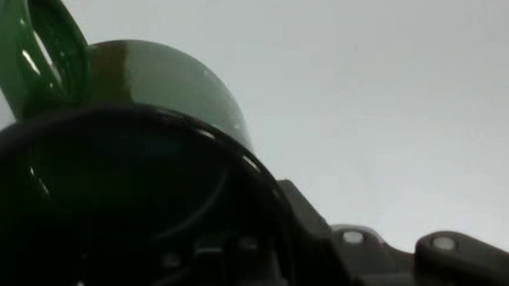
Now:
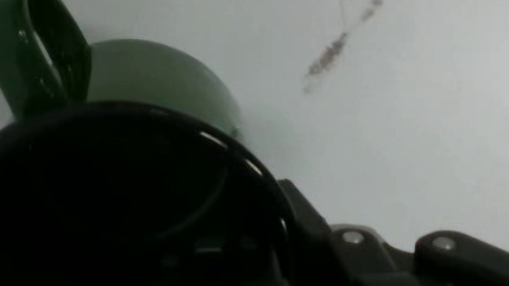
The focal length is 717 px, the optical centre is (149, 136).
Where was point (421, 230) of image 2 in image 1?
hidden
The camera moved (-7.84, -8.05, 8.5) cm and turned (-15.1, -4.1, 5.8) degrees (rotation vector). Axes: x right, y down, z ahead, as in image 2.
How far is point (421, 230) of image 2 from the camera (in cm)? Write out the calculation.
In image 1: hidden, so can't triangulate
Depth by eye ~ 30.5 cm
